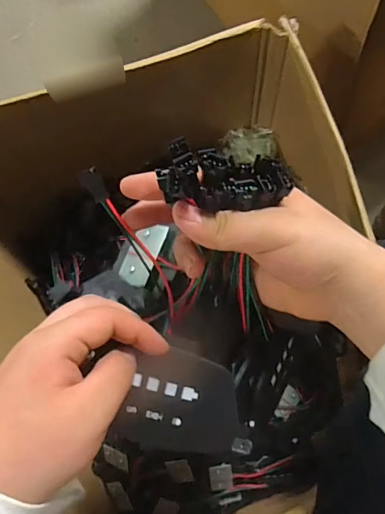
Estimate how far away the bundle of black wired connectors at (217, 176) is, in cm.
20.5
